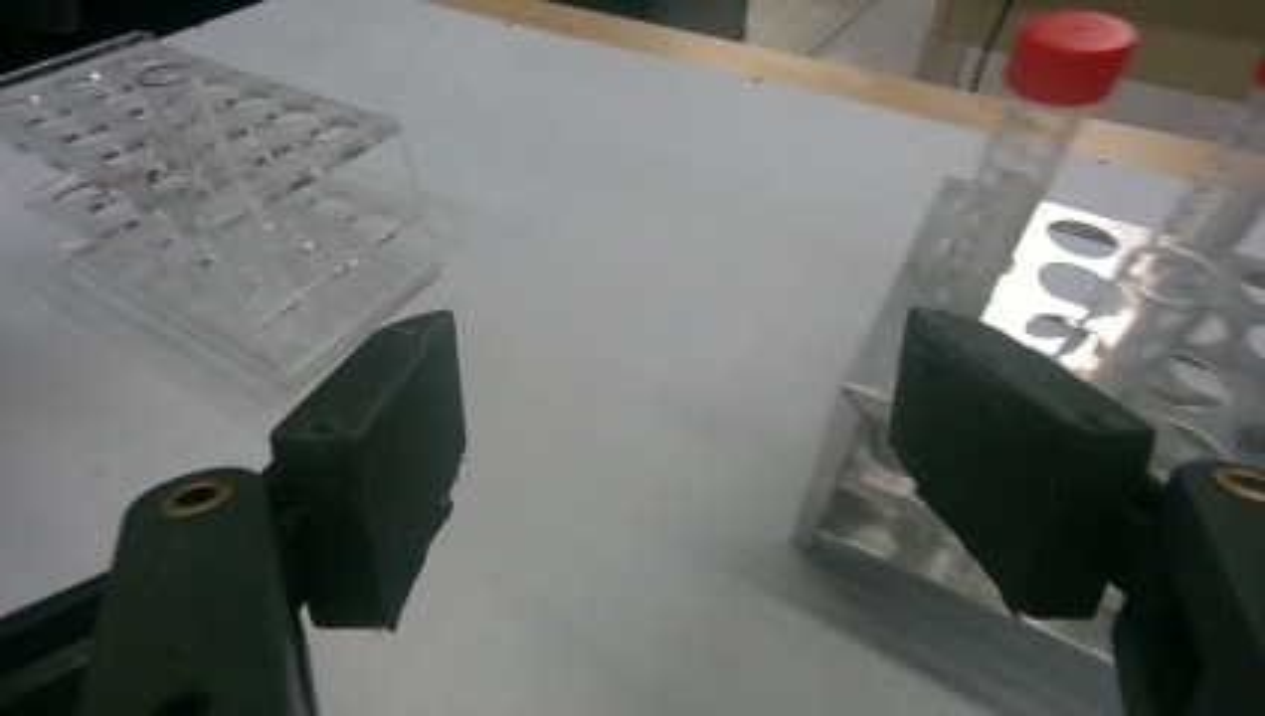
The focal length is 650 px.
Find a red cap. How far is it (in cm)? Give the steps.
Location: (1072, 43)
Edge pixels: (1016, 39), (1120, 74)
Apparent size = √((1120 − 1016)² + (74 − 39)²) = 110 px
Real size ≈ 2.0 cm
Depth = focal length × real size ÷ apparent size = 650 × 2.0 ÷ 110 = 11.8 cm
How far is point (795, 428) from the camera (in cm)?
22.4
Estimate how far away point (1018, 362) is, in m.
0.082
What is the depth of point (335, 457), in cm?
6.9
